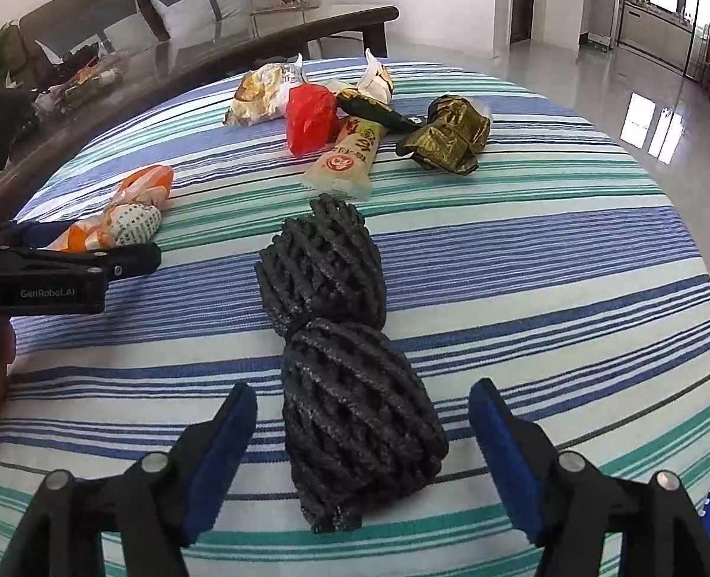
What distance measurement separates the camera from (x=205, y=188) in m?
0.245

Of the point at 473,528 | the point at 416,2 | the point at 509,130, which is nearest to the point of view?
the point at 473,528

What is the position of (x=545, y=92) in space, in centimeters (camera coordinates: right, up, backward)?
(107.0, 111.8, -164.0)

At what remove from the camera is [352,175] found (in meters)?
0.206

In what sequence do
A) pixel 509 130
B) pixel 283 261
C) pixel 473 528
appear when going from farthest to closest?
pixel 509 130, pixel 283 261, pixel 473 528

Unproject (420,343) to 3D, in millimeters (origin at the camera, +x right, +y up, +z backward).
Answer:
(27, -23, -149)

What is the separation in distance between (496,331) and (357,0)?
10.107 ft

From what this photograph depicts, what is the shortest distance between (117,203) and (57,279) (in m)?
0.094

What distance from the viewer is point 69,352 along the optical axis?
0.158 metres

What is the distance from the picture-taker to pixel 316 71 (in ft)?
1.388

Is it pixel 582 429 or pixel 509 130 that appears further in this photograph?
pixel 509 130

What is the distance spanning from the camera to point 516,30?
232.4 centimetres

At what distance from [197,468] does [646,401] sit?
17.0 cm

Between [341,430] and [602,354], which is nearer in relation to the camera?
[341,430]

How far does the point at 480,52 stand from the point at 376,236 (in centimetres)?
256.5

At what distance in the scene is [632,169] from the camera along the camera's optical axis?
23.6 centimetres

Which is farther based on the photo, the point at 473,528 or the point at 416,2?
the point at 416,2

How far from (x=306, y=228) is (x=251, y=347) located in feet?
0.189

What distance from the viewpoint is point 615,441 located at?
108mm

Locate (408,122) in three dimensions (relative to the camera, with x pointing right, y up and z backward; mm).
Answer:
(40, 126, -254)

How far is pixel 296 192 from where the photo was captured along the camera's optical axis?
228 mm

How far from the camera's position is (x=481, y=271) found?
0.171 metres
